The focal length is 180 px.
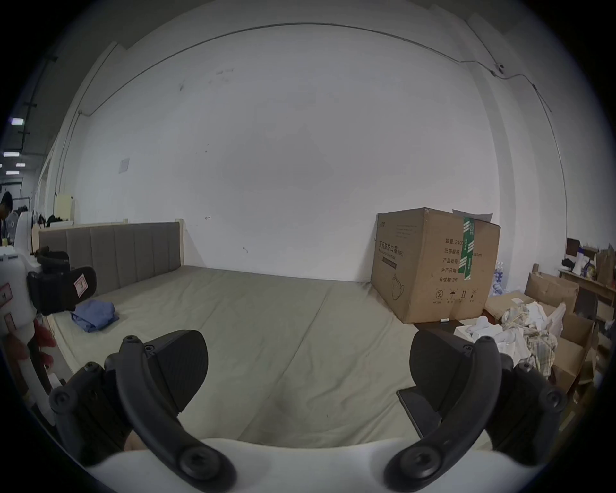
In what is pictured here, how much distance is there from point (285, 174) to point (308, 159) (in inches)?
7.66

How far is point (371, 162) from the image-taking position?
116.1 cm

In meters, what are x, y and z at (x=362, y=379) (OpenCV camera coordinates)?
(0.142, 0.344, 0.378)

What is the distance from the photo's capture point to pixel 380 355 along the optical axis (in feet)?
1.548

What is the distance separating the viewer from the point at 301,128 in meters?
1.154

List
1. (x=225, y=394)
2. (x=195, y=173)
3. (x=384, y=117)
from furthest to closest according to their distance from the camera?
(x=195, y=173)
(x=384, y=117)
(x=225, y=394)

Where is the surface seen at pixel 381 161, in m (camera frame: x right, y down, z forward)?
(0.533, -0.617, 1.154)

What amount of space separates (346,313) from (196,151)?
5.260 feet

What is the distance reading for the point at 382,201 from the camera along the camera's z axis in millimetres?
1193

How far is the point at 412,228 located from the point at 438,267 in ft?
0.666

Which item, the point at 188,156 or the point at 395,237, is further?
the point at 188,156

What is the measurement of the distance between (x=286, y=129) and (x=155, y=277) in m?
1.371

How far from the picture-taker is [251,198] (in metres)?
1.232

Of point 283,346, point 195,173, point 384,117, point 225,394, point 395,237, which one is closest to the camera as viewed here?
point 225,394

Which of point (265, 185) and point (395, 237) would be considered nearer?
point (395, 237)

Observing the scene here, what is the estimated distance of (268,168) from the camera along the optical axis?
120.1cm

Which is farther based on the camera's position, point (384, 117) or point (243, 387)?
point (384, 117)

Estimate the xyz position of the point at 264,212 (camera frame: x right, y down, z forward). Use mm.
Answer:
(-307, -242, 1240)

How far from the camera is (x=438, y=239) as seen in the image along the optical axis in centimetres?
61.0

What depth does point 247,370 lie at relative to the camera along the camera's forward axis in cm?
38.5

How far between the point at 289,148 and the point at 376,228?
0.839m

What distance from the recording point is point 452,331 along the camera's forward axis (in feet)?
1.813

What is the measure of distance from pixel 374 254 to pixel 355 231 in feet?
0.684
